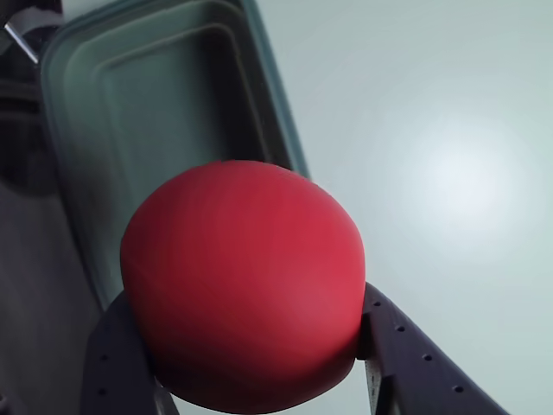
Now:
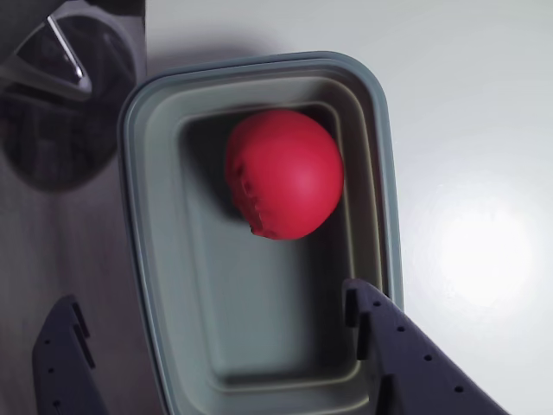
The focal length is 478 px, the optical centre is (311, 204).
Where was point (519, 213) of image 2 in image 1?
[446, 113]
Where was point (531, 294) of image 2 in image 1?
[476, 194]
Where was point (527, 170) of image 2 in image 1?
[447, 71]
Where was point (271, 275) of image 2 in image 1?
hidden
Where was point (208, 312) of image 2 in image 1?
hidden
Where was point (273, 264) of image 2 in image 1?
hidden
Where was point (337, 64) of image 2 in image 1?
out of view
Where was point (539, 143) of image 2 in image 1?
[456, 44]
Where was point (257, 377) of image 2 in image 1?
hidden
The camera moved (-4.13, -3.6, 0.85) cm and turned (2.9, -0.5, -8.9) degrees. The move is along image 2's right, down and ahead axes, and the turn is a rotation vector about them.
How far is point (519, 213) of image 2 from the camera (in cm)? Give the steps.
Same point in image 1: (446, 113)
Lens distortion: too large to triangulate
Estimated depth ~ 29.2 cm
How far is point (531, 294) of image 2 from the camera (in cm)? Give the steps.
Same point in image 1: (476, 194)
Lens distortion: too large to triangulate
Estimated depth ~ 28.9 cm
